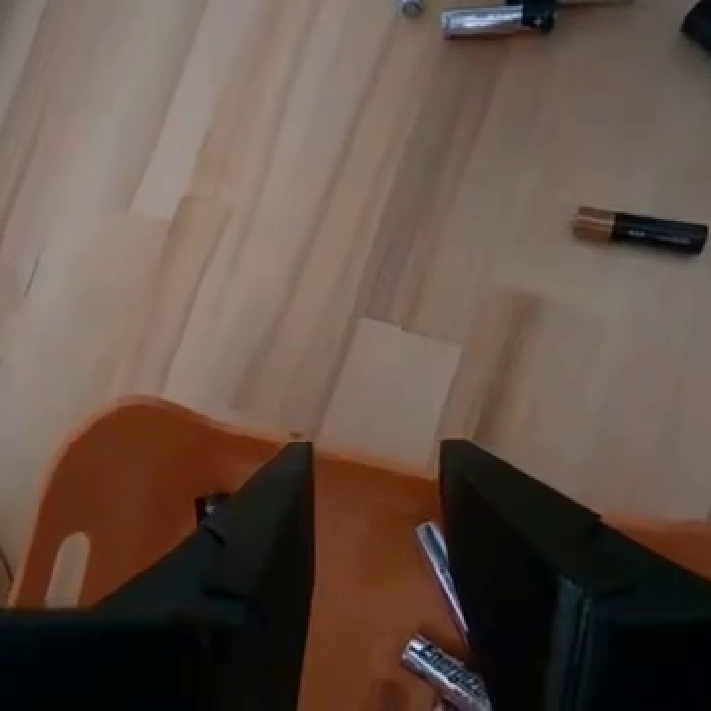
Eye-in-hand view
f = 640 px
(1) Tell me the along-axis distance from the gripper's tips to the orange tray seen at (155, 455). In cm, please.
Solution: approximately 9.3 cm
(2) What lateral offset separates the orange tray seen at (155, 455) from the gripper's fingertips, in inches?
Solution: 2.5 in left
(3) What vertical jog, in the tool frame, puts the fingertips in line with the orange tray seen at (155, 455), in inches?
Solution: 1.9 in down
